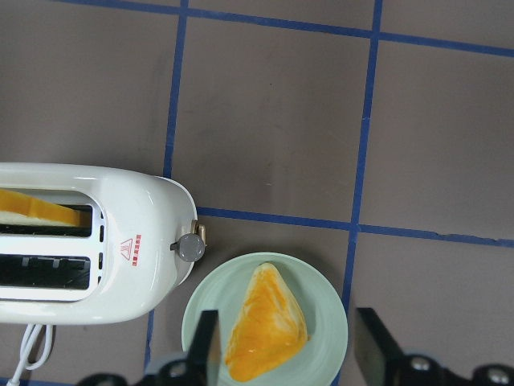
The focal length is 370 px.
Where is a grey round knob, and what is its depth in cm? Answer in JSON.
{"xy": [189, 247], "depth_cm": 31.9}
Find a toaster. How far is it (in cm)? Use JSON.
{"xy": [104, 271], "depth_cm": 29.6}
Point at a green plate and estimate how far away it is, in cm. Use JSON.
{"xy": [316, 365], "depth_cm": 46.3}
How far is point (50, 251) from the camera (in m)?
0.298
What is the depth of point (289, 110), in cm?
45.9
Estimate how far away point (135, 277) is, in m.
0.295
